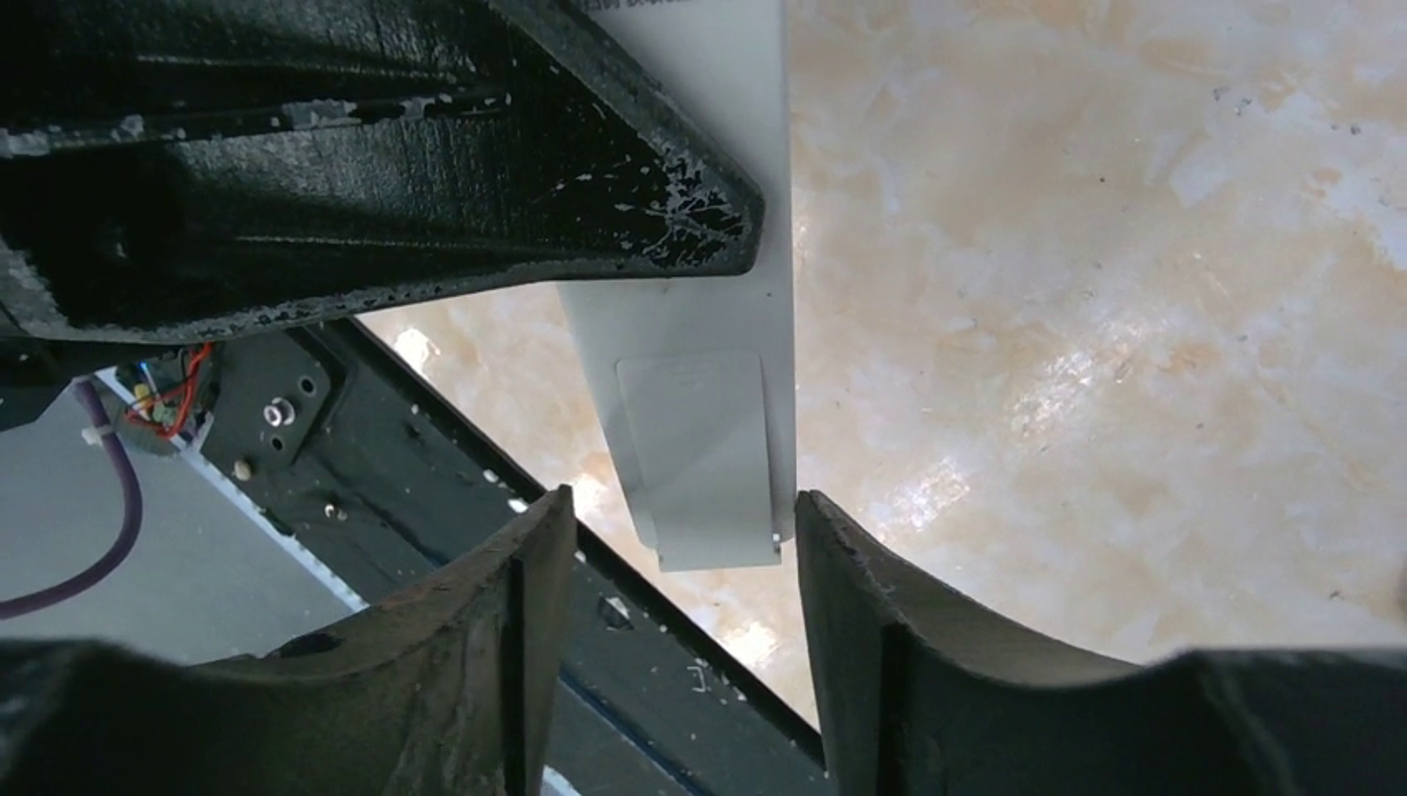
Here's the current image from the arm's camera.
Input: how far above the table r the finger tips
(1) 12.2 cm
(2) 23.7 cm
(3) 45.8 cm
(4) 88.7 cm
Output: (1)
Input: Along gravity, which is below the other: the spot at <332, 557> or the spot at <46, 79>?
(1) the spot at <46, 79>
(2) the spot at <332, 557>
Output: (2)
